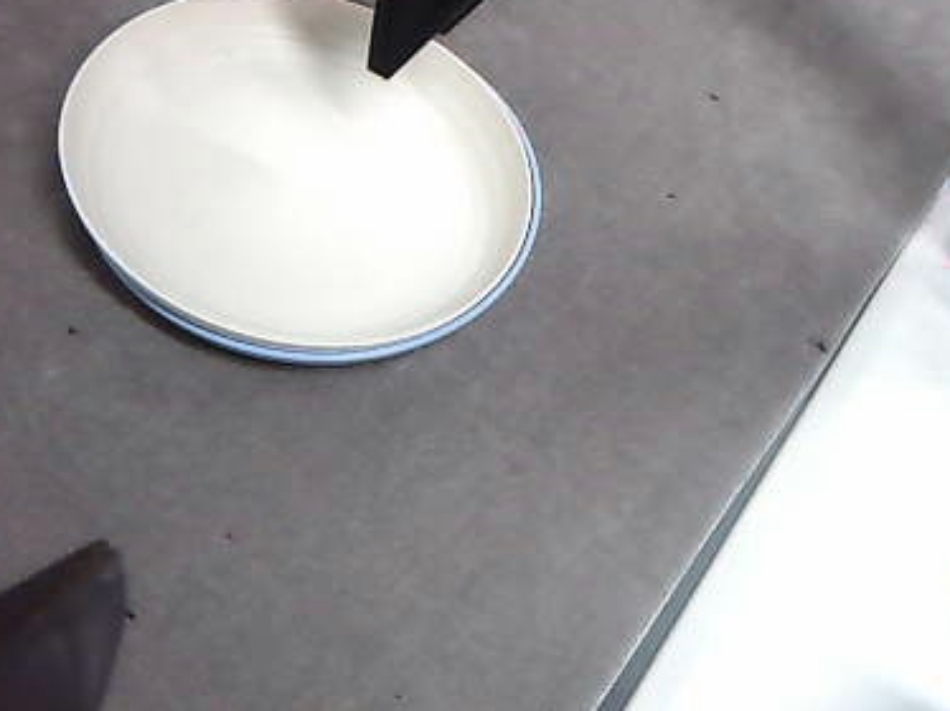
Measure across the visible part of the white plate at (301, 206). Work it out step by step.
Actual size: about 21.3 cm
Edges: (78, 69), (505, 283)
Apparent size = sqrt((505 - 78)^2 + (283 - 69)^2) = 478 px
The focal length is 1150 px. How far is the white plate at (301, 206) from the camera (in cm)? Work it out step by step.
Distance = focal length * actual size / apparent size = 1150 * 21.3 / 478 = 51.2 cm
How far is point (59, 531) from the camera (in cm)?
42.3
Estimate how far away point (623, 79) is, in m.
0.634
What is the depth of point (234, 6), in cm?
56.6
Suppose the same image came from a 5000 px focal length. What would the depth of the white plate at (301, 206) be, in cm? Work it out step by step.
Distance = focal length * actual size / apparent size = 5000 * 21.3 / 478 = 222.8 cm
